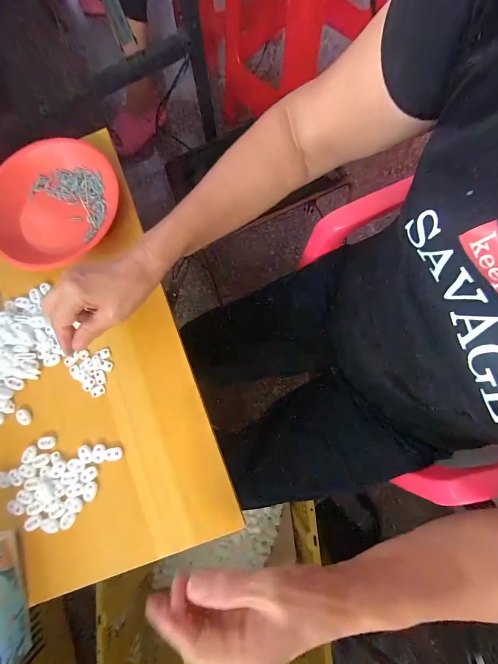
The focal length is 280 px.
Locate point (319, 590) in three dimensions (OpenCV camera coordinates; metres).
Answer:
(0.051, 0.196, 0.196)

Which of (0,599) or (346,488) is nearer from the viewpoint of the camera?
(0,599)

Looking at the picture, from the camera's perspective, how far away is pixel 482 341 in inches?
8.64

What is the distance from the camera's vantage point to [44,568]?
287 millimetres

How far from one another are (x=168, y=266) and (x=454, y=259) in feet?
0.82

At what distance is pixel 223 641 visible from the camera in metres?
0.18

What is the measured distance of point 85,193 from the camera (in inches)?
16.21

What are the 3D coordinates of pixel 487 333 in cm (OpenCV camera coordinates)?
(17.0, 0.5, 21.7)

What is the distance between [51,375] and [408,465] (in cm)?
52.8

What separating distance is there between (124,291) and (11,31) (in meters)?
0.53

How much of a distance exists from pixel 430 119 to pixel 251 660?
42.7 centimetres

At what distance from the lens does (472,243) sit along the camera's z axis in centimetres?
20.6

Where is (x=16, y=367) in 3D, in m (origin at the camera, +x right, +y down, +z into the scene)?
(-0.311, 0.051, 0.346)

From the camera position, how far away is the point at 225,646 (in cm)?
17.7

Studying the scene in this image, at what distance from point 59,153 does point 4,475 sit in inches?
17.69

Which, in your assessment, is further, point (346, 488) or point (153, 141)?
point (153, 141)

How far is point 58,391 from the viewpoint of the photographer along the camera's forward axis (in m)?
0.35

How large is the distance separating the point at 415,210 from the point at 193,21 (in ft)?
2.38

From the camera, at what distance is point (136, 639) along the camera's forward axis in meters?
0.51

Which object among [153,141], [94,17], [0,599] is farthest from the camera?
[153,141]

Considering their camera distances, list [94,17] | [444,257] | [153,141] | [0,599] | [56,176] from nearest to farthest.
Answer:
1. [444,257]
2. [0,599]
3. [56,176]
4. [94,17]
5. [153,141]

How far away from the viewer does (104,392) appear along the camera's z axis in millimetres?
348

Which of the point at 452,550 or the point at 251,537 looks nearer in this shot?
the point at 452,550
